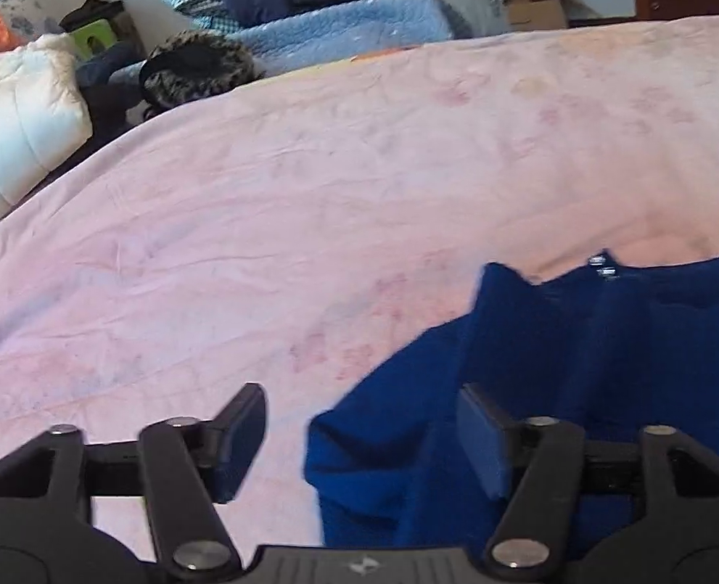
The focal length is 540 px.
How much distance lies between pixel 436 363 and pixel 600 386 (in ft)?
0.218

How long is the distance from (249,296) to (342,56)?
0.561 metres

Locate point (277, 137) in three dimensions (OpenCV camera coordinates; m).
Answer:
(-0.070, -0.131, 0.447)

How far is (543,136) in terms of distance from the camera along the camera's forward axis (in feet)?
1.169

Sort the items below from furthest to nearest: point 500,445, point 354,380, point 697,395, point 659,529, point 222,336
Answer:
point 222,336, point 354,380, point 697,395, point 500,445, point 659,529

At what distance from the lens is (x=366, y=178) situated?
366 mm

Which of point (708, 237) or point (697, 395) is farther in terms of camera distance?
point (708, 237)

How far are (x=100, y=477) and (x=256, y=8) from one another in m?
1.562

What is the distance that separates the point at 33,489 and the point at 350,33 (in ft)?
2.593

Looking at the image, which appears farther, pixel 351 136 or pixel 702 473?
pixel 351 136

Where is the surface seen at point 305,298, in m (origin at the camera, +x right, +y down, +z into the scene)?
(-0.029, 0.003, 0.287)

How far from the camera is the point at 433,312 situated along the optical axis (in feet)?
0.851

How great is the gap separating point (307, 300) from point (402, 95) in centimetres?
25.7

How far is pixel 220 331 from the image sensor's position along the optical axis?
284 millimetres

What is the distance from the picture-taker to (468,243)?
291mm

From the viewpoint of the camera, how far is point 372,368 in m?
0.242

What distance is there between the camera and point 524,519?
69 mm

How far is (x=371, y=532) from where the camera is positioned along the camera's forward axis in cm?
17.0

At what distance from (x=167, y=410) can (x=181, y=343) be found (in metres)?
0.046

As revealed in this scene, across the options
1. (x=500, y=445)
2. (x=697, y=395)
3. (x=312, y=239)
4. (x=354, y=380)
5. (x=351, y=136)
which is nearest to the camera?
(x=500, y=445)

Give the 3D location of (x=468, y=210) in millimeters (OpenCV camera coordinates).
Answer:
(64, -47, 312)

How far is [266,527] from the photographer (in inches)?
7.64

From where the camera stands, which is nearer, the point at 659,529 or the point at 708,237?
the point at 659,529
